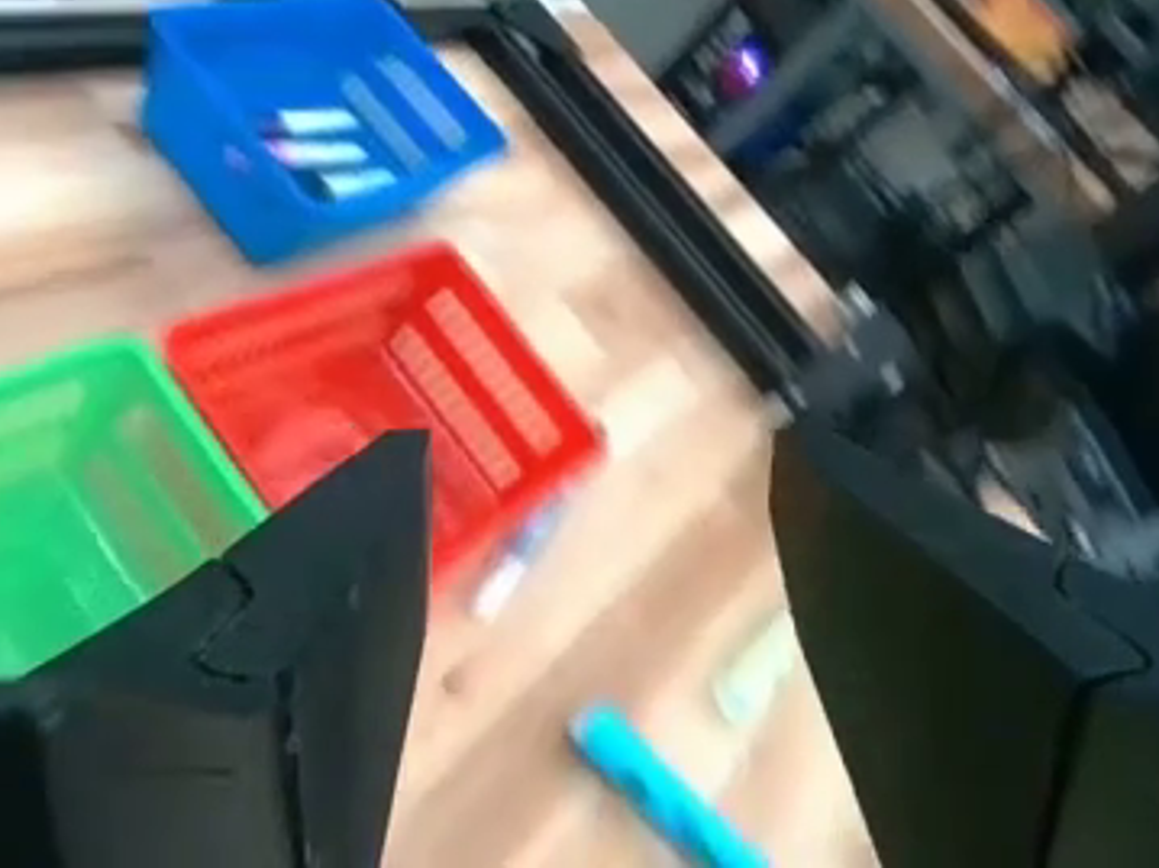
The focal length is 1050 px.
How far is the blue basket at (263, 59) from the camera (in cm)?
46.6
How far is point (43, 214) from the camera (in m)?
0.40
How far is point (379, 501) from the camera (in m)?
0.09
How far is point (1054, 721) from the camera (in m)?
0.06
